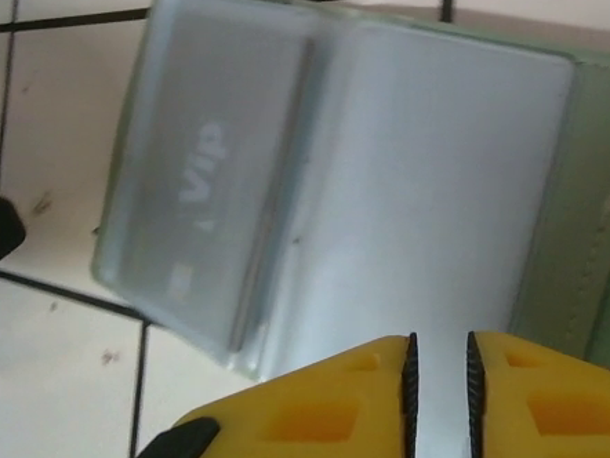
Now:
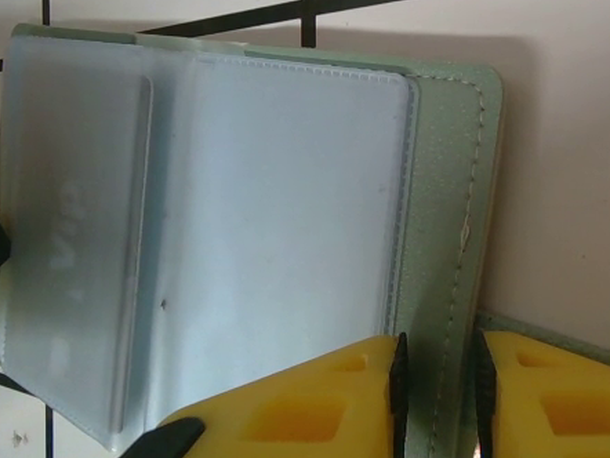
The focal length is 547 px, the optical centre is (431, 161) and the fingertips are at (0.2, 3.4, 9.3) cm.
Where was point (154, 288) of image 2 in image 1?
[287, 227]
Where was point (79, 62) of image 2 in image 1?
[235, 18]
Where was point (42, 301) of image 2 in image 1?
[166, 229]
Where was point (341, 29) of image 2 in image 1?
[481, 4]
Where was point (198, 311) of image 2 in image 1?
[331, 249]
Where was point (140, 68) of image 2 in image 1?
[300, 29]
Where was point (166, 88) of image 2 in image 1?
[325, 50]
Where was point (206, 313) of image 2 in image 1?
[339, 252]
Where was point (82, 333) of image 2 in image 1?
[207, 260]
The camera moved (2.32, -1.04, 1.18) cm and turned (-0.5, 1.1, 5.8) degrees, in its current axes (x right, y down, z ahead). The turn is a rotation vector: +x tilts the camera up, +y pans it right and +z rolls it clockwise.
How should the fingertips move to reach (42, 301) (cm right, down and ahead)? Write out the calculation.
In image 1: (166, 229)
Lens distortion: small
Without the rotation = (166, 229) rotated by (0.5, -1.1, -5.8) degrees = (161, 252)
Shift in x = 161 - 42 = 119 px
Pixels from centre = 161 - 431 = -270 px
Depth = (focal length · move right - pixels from centre · move ahead) / shift = (547 · 2.32 - (-270) · 1.18) / 119 = (1269.04 - (-318.6)) / 119 = 1587.64 / 119 = 13.3 cm
Right of the camera ≈ -9.6 cm
Down from the camera ≈ 3.5 cm
Offset = (right, down, depth) - fingertips = (-9.6, 3.5, 13.3) - (0.2, 3.4, 9.3) = (-9.8, 0.1, 4.0) cm
Between the fingers? no
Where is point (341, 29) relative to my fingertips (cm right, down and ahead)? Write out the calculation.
In image 1: (481, 4)
Lens distortion: small
Without the rotation = (481, 4) rotated by (0.5, -1.1, -5.8) degrees = (454, -5)
Shift in x = 454 - 341 = 113 px
Pixels from centre = 454 - 431 = 23 px
Depth = (focal length · move right - pixels from centre · move ahead) / shift = (547 · 2.32 - 23 · 1.18) / 113 = (1269.04 - 27.14) / 113 = 1241.9 / 113 = 11.0 cm
Right of the camera = (x - centre x) · depth / focal length = (341 - 431) · 11.0 / 547 = -1.8 cm
Down from the camera = (y - centre y) · depth / focal length = (29 - 161) · 11.0 / 547 = -2.7 cm
Offset = (right, down, depth) - fingertips = (-1.8, -2.7, 11.0) - (0.2, 3.4, 9.3) = (-2.0, -6.1, 1.7) cm
Between the fingers? no
